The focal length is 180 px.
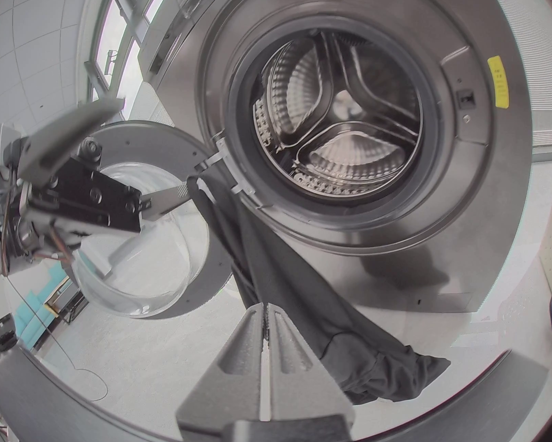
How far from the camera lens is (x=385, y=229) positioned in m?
0.277

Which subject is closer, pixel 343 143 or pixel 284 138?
pixel 343 143

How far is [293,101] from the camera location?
18.67 inches

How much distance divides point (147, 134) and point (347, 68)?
1.548 ft

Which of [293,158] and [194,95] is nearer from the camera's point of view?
[194,95]

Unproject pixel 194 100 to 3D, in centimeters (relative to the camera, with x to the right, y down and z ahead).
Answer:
(-14.8, -22.5, 26.7)

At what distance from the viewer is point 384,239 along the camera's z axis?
0.956 feet

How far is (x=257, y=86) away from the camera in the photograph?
0.261 meters

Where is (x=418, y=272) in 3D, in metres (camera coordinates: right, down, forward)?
(0.270, 0.098, 0.282)

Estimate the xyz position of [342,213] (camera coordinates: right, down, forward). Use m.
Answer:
(0.123, -0.014, 0.321)

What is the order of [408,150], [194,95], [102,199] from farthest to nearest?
1. [408,150]
2. [194,95]
3. [102,199]

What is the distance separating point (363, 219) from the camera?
0.280 m

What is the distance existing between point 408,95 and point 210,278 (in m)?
0.653

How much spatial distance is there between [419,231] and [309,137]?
40.9 cm

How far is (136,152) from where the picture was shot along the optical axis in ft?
0.808

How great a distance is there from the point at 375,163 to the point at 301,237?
33.3 cm

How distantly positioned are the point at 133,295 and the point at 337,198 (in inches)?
19.50

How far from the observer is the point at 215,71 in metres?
0.220

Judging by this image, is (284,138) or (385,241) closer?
(385,241)

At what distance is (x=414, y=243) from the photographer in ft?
0.824

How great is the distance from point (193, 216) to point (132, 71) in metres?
2.124

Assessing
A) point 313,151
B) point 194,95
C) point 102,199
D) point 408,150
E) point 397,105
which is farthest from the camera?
point 313,151

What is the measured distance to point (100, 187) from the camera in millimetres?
103
